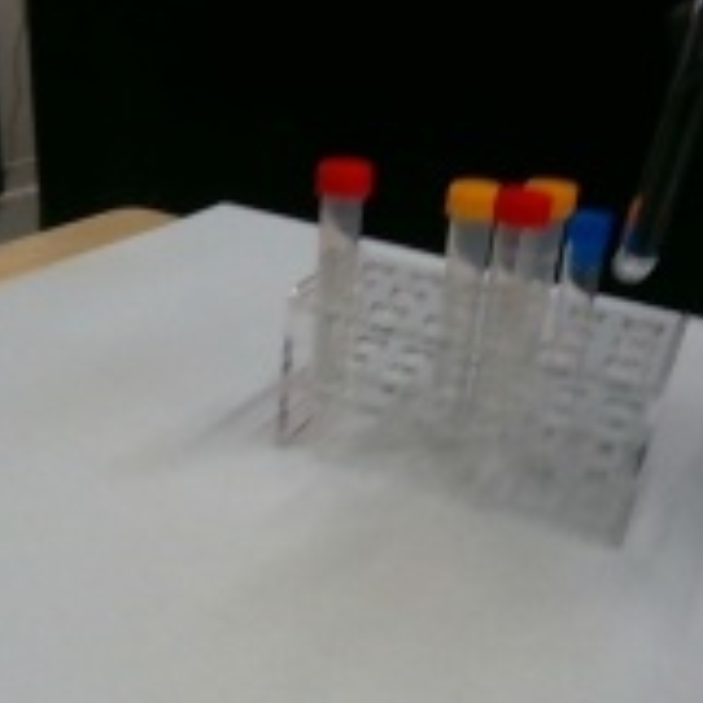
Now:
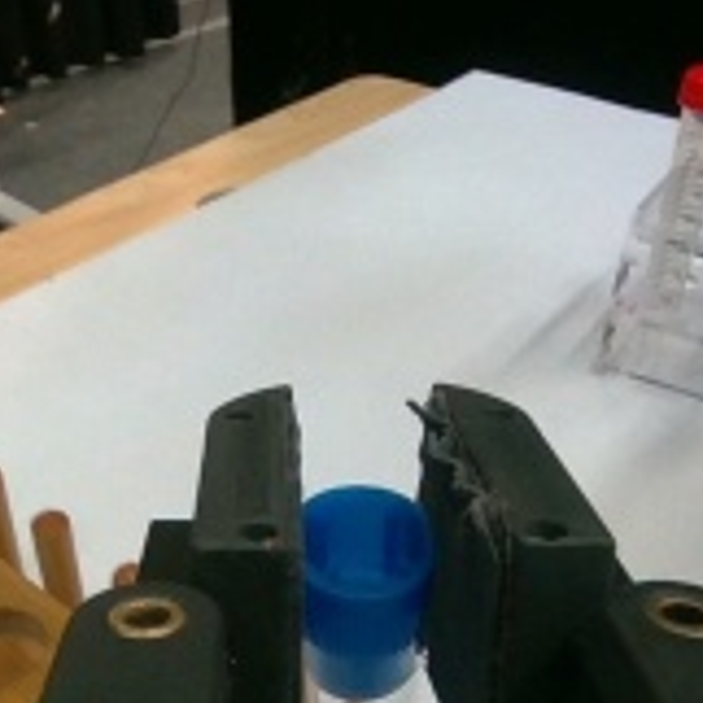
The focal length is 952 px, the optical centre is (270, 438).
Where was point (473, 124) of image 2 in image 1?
[212, 245]
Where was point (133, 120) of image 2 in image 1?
out of view
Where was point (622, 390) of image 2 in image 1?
[299, 460]
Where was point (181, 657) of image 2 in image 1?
on the gripper
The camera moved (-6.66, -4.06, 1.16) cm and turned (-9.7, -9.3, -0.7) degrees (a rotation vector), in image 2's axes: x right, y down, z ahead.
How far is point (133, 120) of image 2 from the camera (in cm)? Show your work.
In image 1: out of view, so can't triangulate
Depth by eye ≈ 227.2 cm
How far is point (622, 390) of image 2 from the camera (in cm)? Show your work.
In image 1: (299, 460)
Lens distortion: small
With the camera's turn undone = (299, 460) rotated by (9.7, 9.3, 0.7) degrees = (458, 298)
Shift in x = 458 − 622 = -164 px
Pixels from centre = 458 − 270 = 188 px
Depth = (focal length × move right − pixels from centre × move ahead) / shift = (952 × (-6.66) − 188 × 1.16) / (-164) = (-6340.32 − 218.08) / (-164) = -6558.4 / (-164) = 40.0 cm
